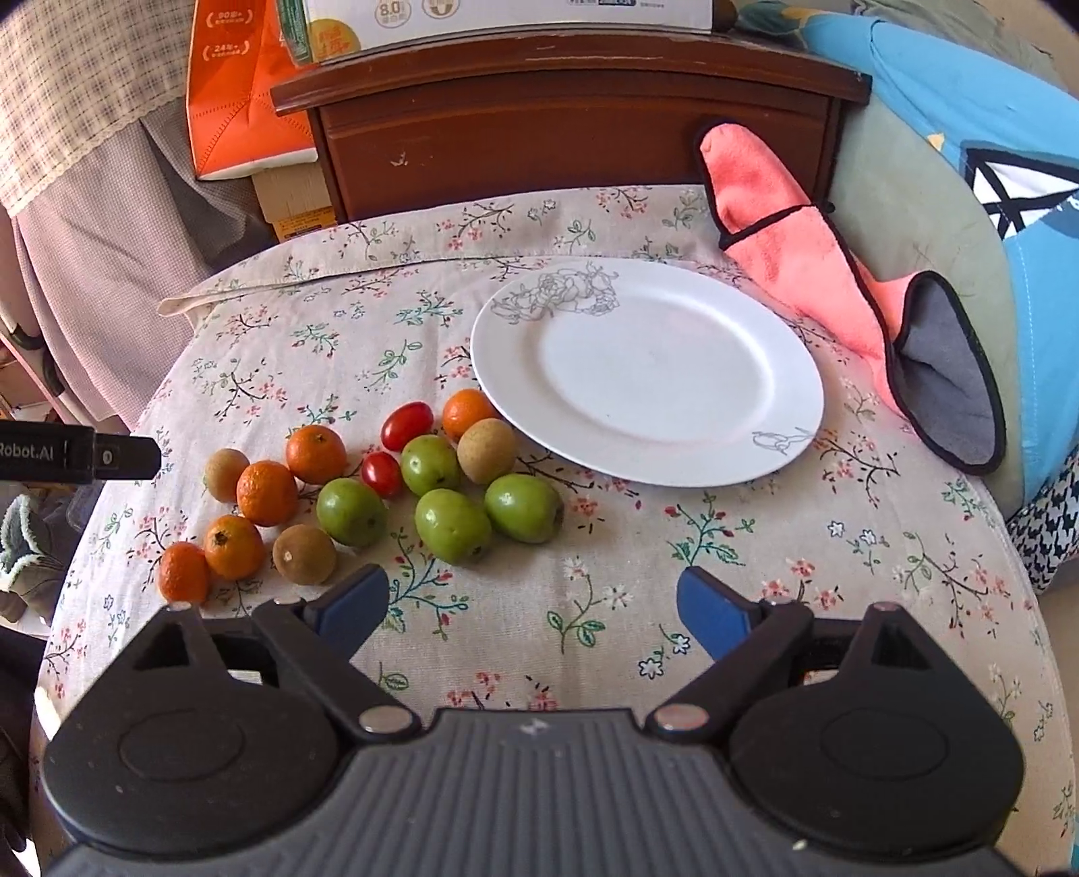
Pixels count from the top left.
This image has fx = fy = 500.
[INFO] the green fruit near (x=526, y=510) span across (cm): 3
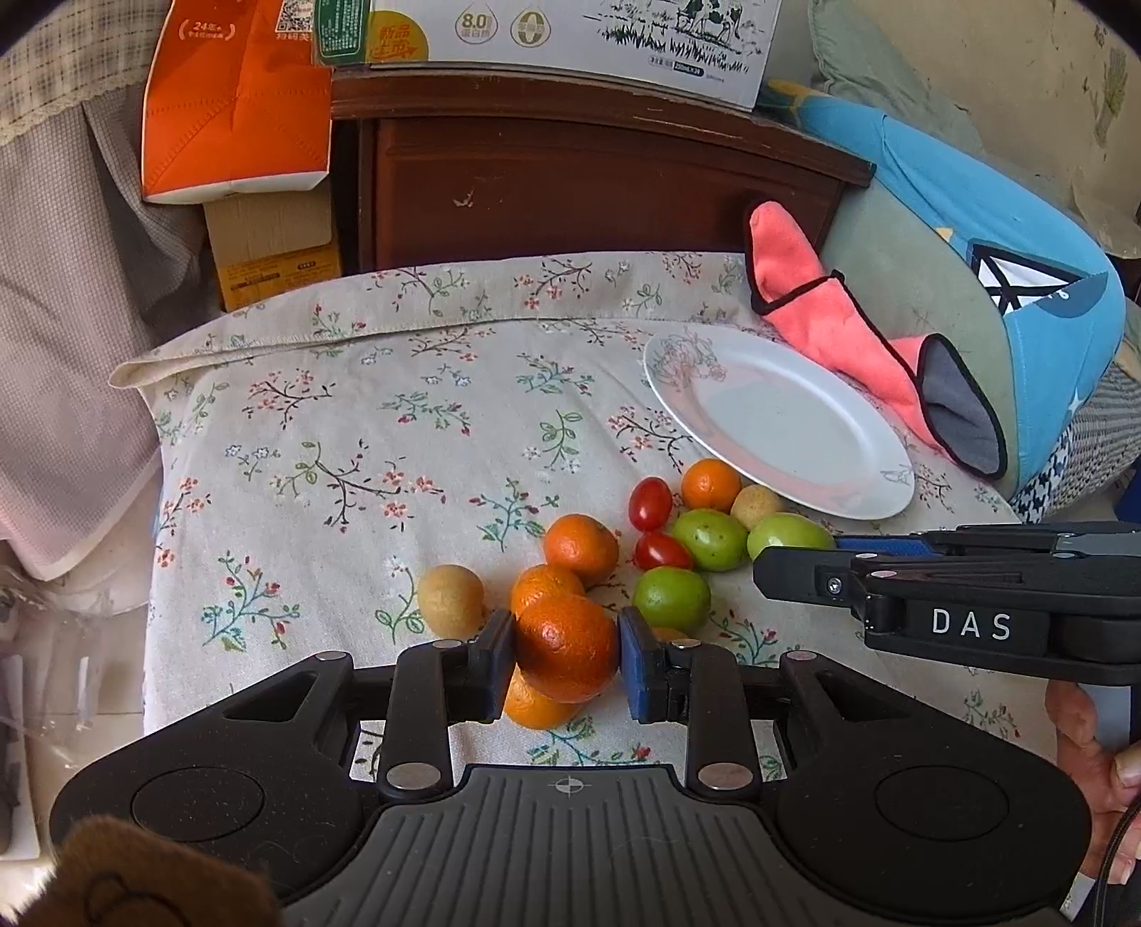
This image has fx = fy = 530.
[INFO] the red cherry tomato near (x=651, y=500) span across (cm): 2
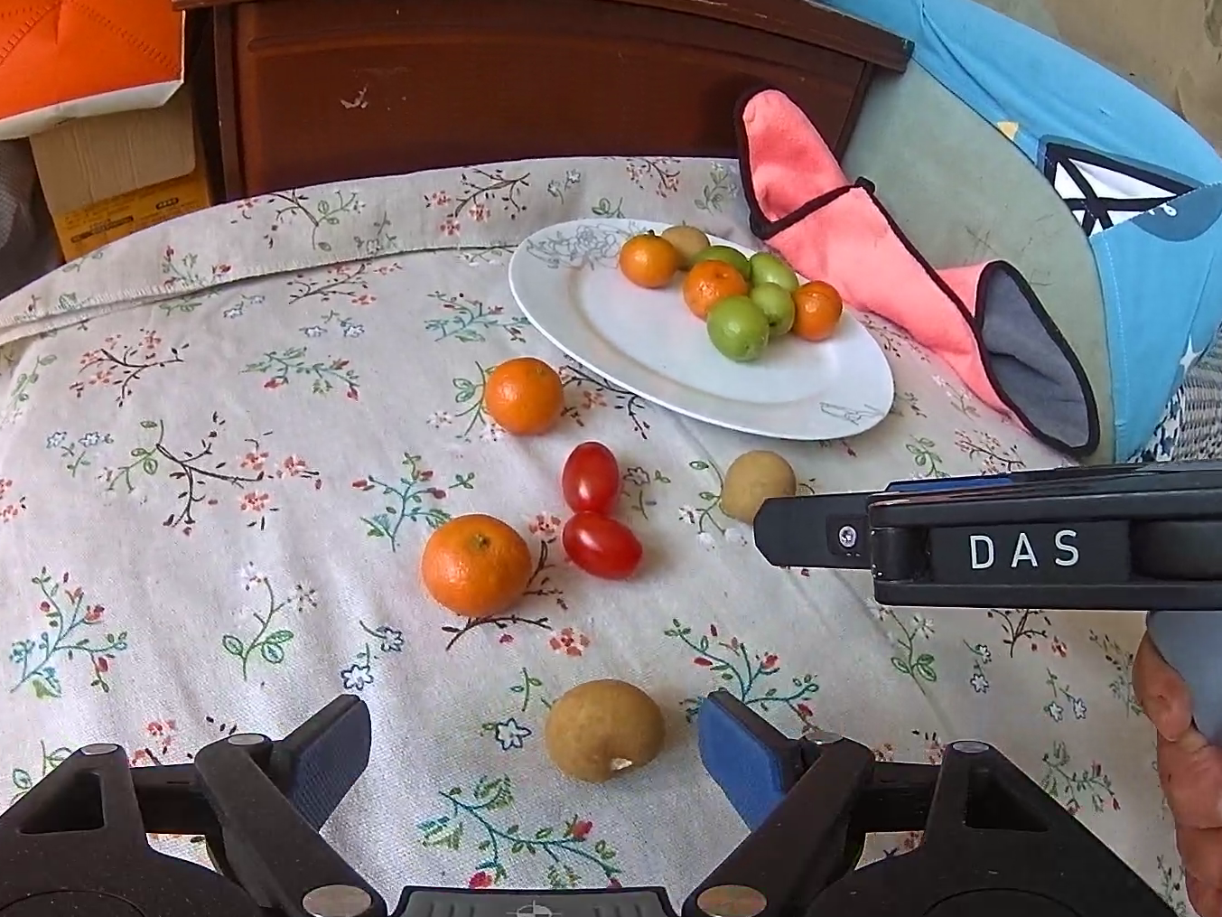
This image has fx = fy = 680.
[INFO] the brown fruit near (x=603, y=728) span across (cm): 3
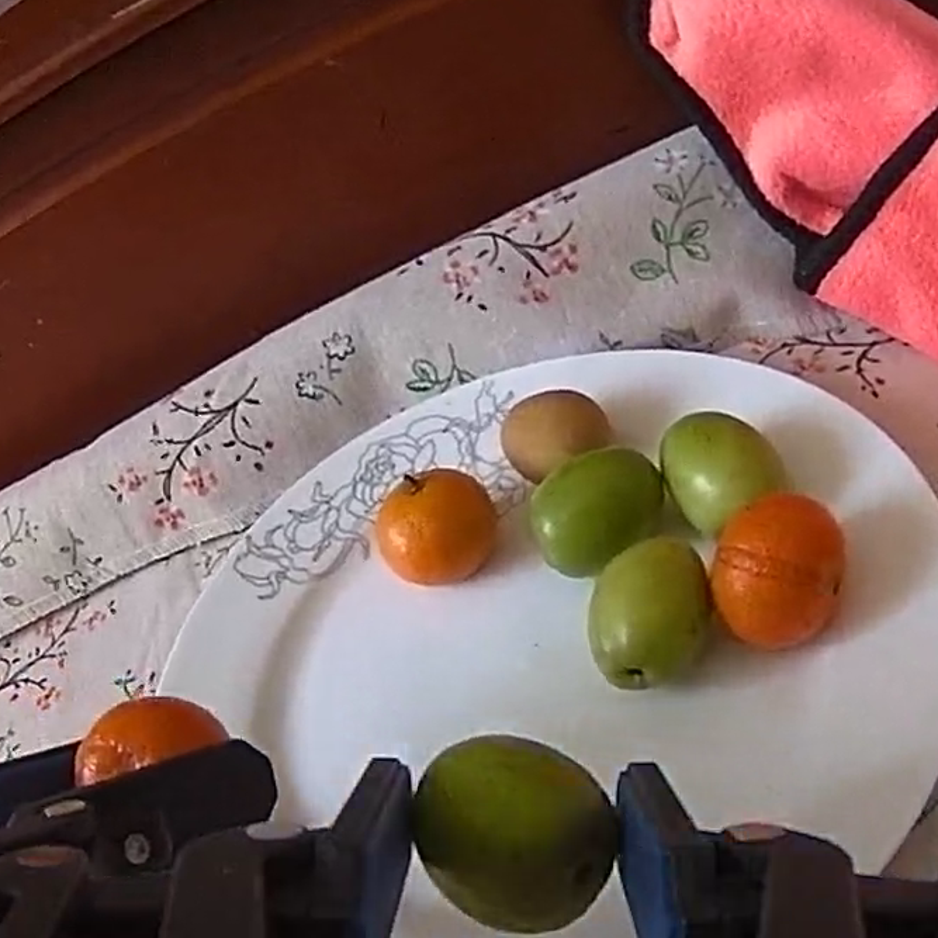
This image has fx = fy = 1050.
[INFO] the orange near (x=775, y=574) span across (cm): 3
